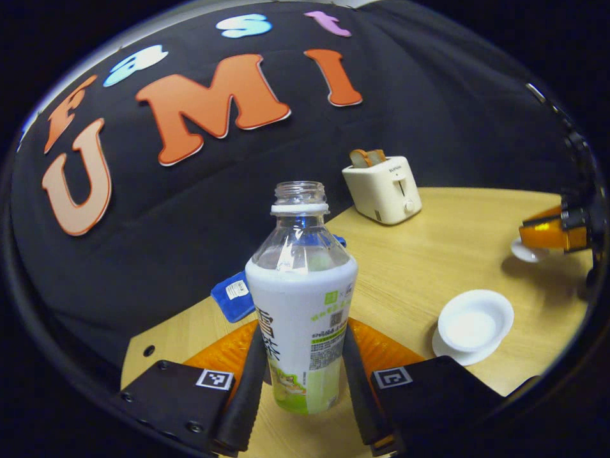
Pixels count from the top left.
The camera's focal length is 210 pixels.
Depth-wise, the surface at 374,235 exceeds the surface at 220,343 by 394mm.
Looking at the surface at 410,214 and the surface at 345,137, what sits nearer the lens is the surface at 410,214.
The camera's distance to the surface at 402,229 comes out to 461mm.
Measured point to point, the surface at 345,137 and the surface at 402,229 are 374mm apart.
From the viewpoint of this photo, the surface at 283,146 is 508mm away.
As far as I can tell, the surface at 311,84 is 492mm from the camera.
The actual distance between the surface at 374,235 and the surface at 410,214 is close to 113mm.
